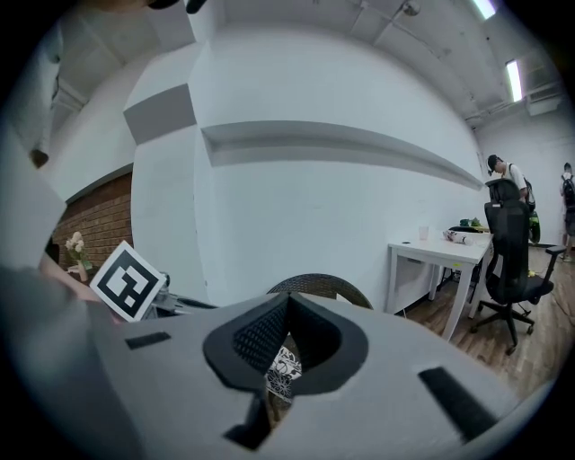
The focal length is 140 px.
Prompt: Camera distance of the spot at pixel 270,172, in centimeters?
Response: 74.7

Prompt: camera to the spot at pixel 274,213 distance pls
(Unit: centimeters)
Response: 75.2

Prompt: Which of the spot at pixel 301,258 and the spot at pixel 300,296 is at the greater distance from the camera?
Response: spot at pixel 301,258

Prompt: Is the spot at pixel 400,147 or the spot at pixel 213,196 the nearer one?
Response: spot at pixel 213,196

